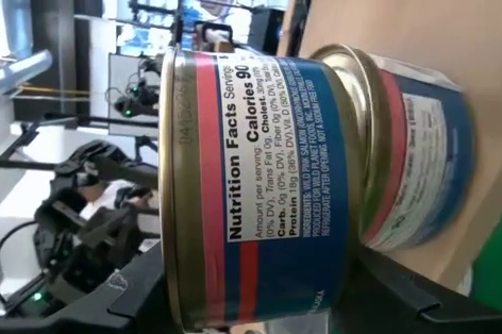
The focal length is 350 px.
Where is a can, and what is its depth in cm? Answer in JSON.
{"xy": [261, 161], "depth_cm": 7.4}
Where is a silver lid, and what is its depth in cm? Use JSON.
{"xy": [296, 333], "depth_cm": 17.3}
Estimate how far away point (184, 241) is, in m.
0.07
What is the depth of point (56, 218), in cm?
45.0
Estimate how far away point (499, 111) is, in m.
0.11
